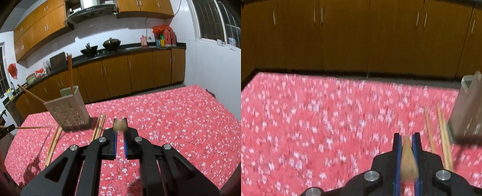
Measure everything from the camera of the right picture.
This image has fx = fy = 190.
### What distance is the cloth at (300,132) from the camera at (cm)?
~33 centimetres

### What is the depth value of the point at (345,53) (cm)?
~151 centimetres

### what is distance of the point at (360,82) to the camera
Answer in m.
~0.45 metres

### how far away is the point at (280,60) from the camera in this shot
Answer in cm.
~162 centimetres

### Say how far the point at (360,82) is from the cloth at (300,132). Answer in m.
~0.19 metres

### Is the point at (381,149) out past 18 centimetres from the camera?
yes

